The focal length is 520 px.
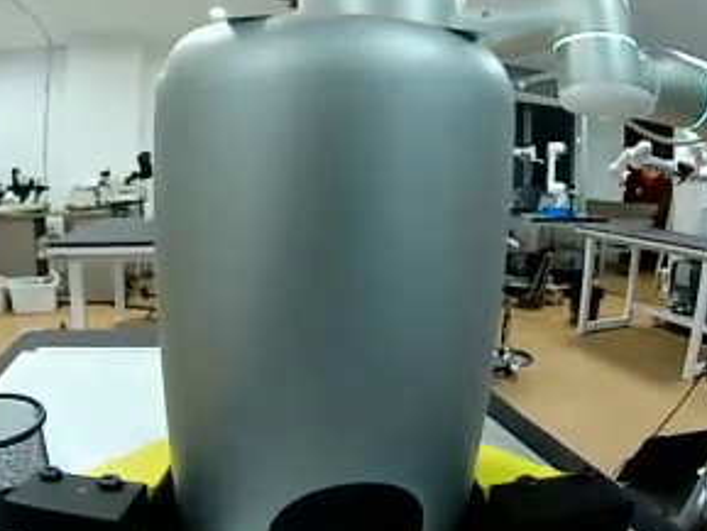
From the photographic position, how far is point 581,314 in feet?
11.178

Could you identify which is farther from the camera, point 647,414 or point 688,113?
point 647,414

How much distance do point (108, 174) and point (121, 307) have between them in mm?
1480

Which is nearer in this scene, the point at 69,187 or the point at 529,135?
the point at 69,187

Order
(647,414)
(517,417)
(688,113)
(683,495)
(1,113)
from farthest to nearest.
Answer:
(1,113)
(647,414)
(683,495)
(688,113)
(517,417)

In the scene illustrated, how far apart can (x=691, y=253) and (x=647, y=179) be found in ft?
10.210

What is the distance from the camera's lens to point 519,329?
140.71 inches

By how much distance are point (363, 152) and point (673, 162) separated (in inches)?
151.05

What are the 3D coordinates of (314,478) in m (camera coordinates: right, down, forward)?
(-0.006, 0.032, 0.073)

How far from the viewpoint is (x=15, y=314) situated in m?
3.290

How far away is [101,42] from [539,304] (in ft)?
16.259

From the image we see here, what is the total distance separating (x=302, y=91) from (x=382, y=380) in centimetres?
4.1

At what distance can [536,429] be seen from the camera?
53.3 centimetres

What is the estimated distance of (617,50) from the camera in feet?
1.892

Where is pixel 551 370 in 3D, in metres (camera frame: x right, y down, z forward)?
(1.142, 0.606, 2.786)

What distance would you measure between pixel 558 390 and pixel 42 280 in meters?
3.583

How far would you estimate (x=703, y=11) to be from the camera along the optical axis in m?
3.385

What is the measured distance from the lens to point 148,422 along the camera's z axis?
0.507 metres

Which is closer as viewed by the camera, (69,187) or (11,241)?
(11,241)

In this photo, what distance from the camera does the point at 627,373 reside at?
2.660m

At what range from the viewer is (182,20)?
429.0cm

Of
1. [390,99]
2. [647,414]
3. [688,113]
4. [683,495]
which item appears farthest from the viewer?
[647,414]

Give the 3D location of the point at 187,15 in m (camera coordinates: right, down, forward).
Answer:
(-1.512, -2.301, 4.196)
